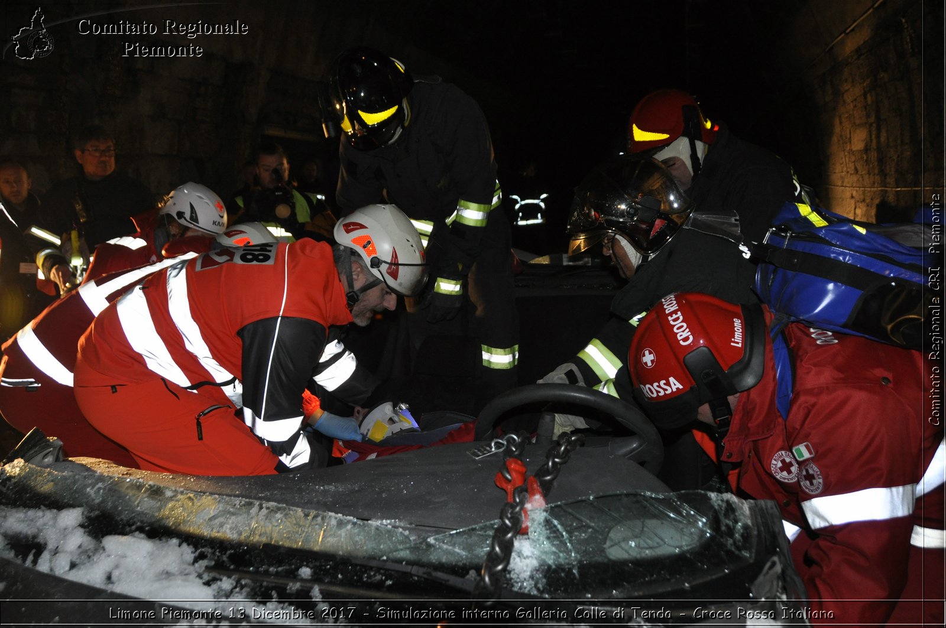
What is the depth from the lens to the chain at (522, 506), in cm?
124.3
